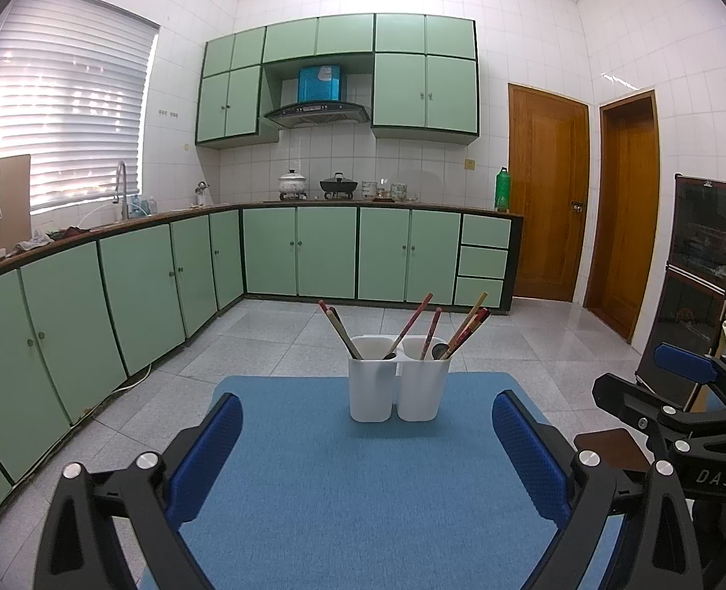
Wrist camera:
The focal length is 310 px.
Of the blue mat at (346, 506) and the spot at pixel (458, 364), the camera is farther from the spot at pixel (458, 364).
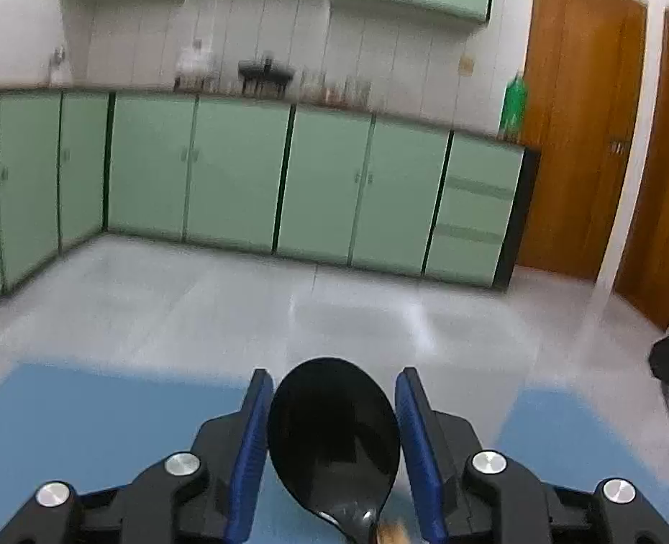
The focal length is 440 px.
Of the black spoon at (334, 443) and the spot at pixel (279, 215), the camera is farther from the spot at pixel (279, 215).
